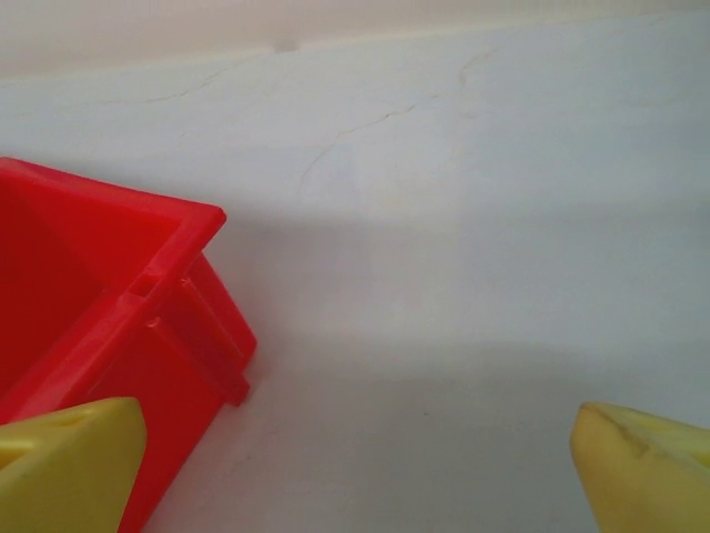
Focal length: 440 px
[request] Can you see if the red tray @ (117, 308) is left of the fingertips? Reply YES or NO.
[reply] YES
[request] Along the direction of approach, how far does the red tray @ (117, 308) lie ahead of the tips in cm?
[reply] 3.2
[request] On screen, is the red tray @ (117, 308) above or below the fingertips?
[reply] above
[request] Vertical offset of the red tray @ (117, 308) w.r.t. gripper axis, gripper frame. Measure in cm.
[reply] up by 0.8
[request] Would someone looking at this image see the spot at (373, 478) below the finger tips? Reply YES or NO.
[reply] YES
